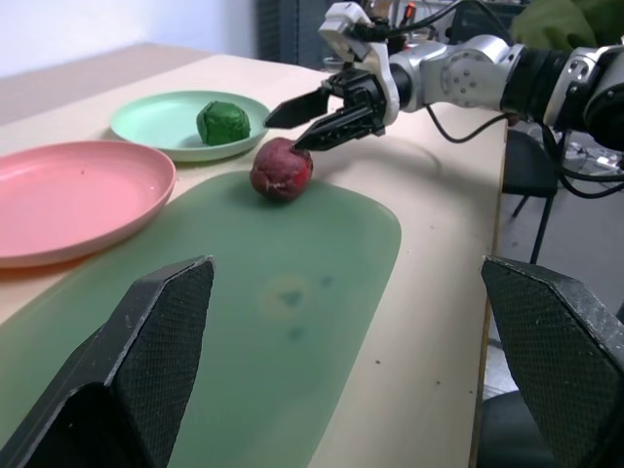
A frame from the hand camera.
Query: does the surface at (4, 305) sit further than 100 mm away from the lens
(yes/no)
Result: yes
Query: The surface at (471, 84) closer than 500 mm to the lens? (yes/no)
Result: yes
Query: Measure the surface at (217, 230) to the surface at (262, 377), straight line. Reply in plain English.
Result: The actual distance between the surface at (217, 230) and the surface at (262, 377) is close to 147 mm.
Query: How far does the surface at (547, 421) sit from the surface at (476, 225)? Reply in plain English.
Result: The 3D distance between the surface at (476, 225) and the surface at (547, 421) comes to 308 mm.
